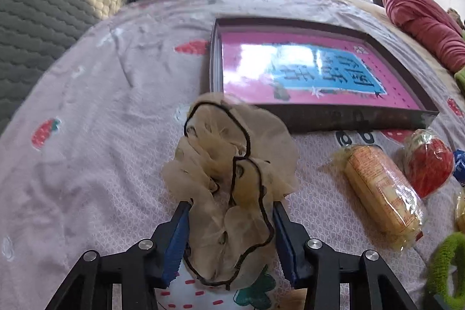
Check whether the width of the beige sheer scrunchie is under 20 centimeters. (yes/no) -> Yes.
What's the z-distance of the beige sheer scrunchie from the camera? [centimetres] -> 11.4 centimeters.
